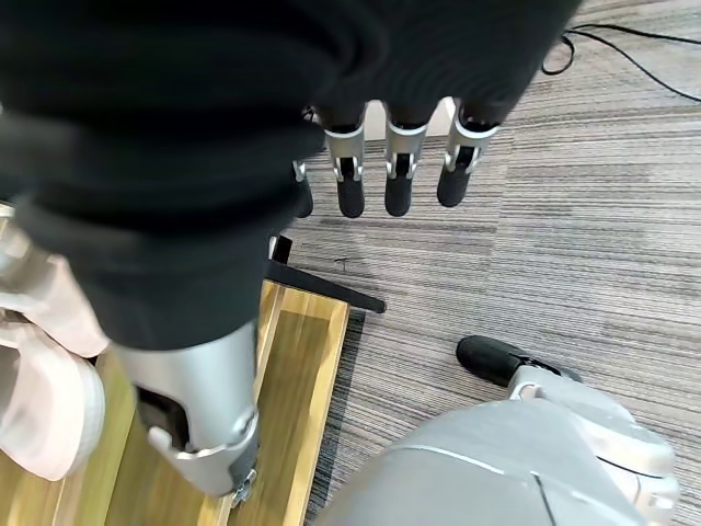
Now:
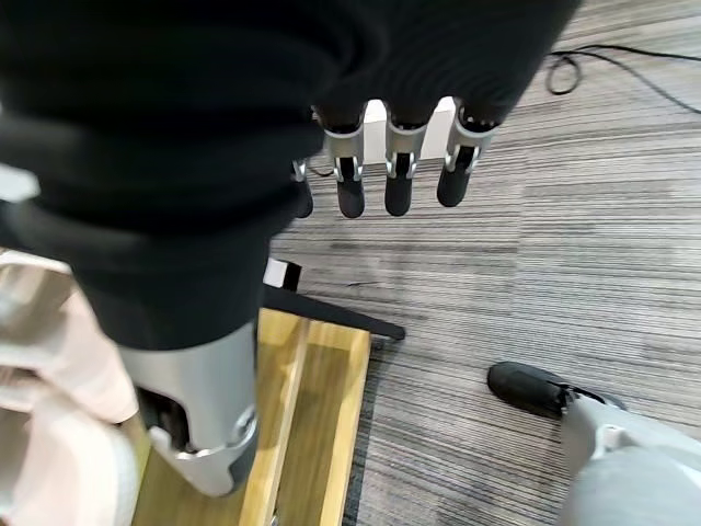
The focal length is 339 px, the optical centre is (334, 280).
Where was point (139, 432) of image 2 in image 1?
[107, 367]
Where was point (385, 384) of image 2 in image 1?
[363, 354]
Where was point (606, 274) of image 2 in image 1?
[577, 255]
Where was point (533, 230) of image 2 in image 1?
[513, 211]
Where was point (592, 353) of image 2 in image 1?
[555, 329]
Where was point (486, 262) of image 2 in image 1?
[466, 241]
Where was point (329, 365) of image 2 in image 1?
[309, 333]
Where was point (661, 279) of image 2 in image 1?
[629, 263]
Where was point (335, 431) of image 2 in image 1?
[311, 392]
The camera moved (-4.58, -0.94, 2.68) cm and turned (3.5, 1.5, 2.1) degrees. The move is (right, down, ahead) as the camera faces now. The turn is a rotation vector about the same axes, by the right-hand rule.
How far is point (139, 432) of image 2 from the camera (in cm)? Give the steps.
Same point in image 1: (107, 367)
Lens distortion: small
Without the rotation = (107, 367) rotated by (-3.5, -1.5, -2.1) degrees = (93, 400)
Parallax in x = 93 − 139 = -46 px
Pixels from centre = 93 − 334 = -241 px
Depth = (focal length × move right − pixels from centre × move ahead) ÷ parallax = (339 × (-4.58) − (-241) × 2.68) ÷ (-46) = (-1552.62 − (-645.88)) ÷ (-46) = -906.74 ÷ (-46) = 19.7 cm
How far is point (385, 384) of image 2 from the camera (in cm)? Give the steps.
Same point in image 1: (363, 354)
Lens distortion: small
Without the rotation = (363, 354) rotated by (-3.5, -1.5, -2.1) degrees = (358, 375)
Parallax in x = 358 − 385 = -27 px
Pixels from centre = 358 − 334 = 24 px
Depth = (focal length × move right − pixels from centre × move ahead) ÷ parallax = (339 × (-4.58) − 24 × 2.68) ÷ (-27) = (-1552.62 − 64.32) ÷ (-27) = -1616.94 ÷ (-27) = 59.9 cm
